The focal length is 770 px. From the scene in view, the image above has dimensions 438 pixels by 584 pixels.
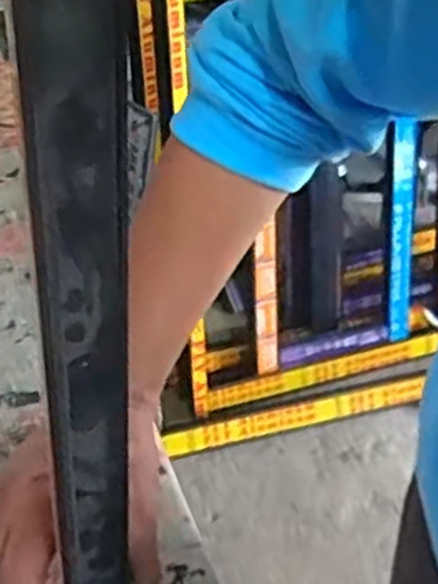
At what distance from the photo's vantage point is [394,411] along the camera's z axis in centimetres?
164.1

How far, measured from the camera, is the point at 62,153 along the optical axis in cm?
26.0

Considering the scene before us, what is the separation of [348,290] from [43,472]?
140.1cm

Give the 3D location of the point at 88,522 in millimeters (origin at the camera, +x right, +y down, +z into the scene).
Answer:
(-68, 117, 412)

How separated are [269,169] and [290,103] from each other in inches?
1.81

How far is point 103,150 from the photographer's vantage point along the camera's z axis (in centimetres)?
26.8

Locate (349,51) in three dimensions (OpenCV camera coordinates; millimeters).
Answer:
(61, -113, 357)

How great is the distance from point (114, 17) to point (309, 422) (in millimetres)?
1370

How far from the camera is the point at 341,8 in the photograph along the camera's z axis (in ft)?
1.13

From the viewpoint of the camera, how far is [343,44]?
0.35 metres

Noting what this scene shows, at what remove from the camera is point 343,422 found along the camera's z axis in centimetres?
160.0

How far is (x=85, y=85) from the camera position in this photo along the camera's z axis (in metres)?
0.25

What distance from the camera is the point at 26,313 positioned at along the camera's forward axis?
66.1 centimetres

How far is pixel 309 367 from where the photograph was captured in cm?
161.3

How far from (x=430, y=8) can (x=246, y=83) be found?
0.11 metres

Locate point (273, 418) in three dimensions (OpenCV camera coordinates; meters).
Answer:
(0.096, 0.228, 1.516)
